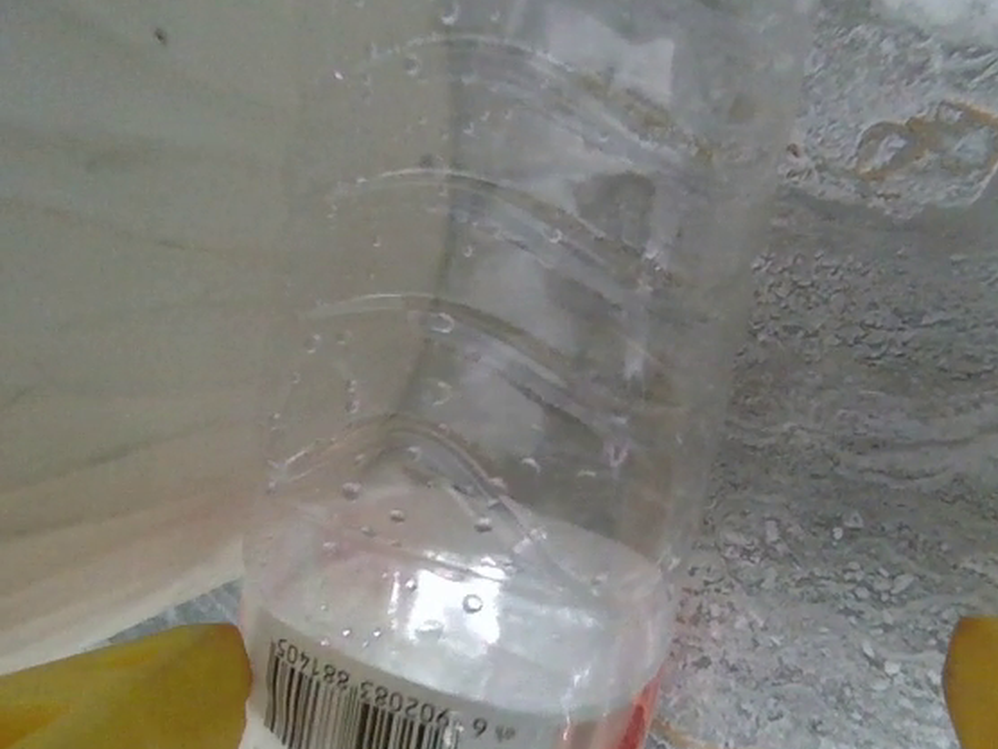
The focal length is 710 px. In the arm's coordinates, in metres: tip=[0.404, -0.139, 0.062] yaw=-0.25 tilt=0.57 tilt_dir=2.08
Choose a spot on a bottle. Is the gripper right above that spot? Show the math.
Bottle: pixel (541, 144)
Going straight down, the gripper lands at: (593, 661)
Offset right in the picture ≈ -0.027 m
Offset up in the picture ≈ 0.081 m
Picture right, in the arm's axes = (cos(yaw), sin(yaw)) = (cos(-0.25), sin(-0.25)) = (0.969, -0.247)
Picture up, in the arm's axes = (-sin(yaw), cos(yaw)) = (0.247, 0.969)
Move = offset right × picture right + offset up × picture up = -0.027 × (0.969, -0.247) + 0.081 × (0.247, 0.969) = (-0.006, 0.085) m
Target = tip + move = (0.404, -0.139) + (-0.006, 0.085) = (0.398, -0.054) m
Distance to move = √((-0.006)² + 0.085²) = 0.085 m
Lined up (within 0.02 m)? 0.085 ≥ 0.02, so no
